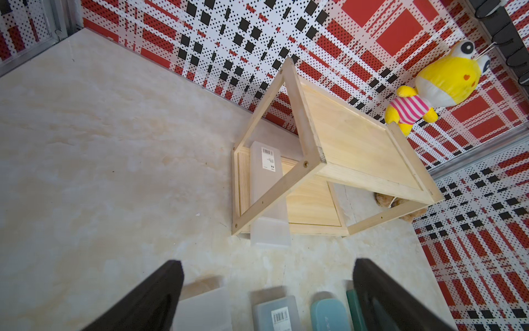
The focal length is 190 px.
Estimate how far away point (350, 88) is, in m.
0.538
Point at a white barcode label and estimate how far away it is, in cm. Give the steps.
Pixel: (269, 164)
Opposite edges: (267, 148), (269, 169)
Span in pixels = √((269 − 267)² + (169 − 148)²) = 21 px
Real span ≈ 4.9 cm
Depth = focal length × real span ÷ span in pixels = 190 × 4.9 ÷ 21 = 44.3 cm
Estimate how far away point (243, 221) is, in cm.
30.5
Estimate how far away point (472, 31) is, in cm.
41.6
